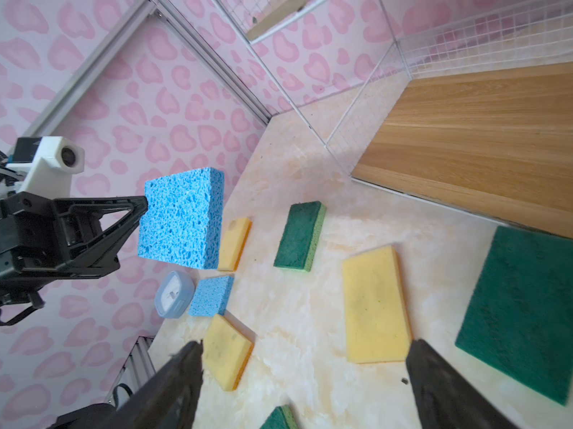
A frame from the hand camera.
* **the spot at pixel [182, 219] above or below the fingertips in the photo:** above
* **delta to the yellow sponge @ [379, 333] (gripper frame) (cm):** right 8.2 / down 13.1 / forward 11.4
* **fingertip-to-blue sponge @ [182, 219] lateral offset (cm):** left 10.5
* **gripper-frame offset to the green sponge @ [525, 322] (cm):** right 17.7 / down 6.8 / forward 7.2
